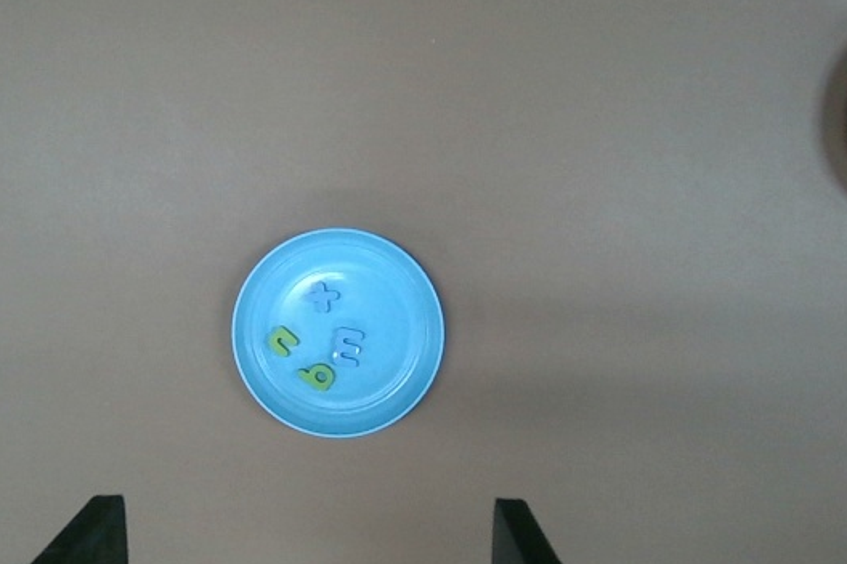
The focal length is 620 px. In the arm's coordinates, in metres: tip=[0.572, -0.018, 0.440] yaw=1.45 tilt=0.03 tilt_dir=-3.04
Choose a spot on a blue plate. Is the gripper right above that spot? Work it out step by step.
Blue plate: pixel (337, 316)
Spot straight below the gripper: (341, 333)
Gap right in the picture ≈ -0.003 m
Gap up in the picture ≈ 0.017 m
Picture right, in the arm's axes = (cos(yaw), sin(yaw)) = (cos(1.45), sin(1.45)) = (0.121, 0.993)
Picture up, in the arm's axes = (-sin(yaw), cos(yaw)) = (-0.993, 0.121)
Move = gap right · picture right + gap up · picture up = -0.003 · (0.121, 0.993) + 0.017 · (-0.993, 0.121) = (-0.017, -0.001) m
Target = tip + move = (0.572, -0.018) + (-0.017, -0.001) = (0.555, -0.019) m
Distance to move = √((-0.017)² + (-0.001)²) = 0.017 m
Lined up (within 0.02 m)? 0.017 < 0.02, so yes
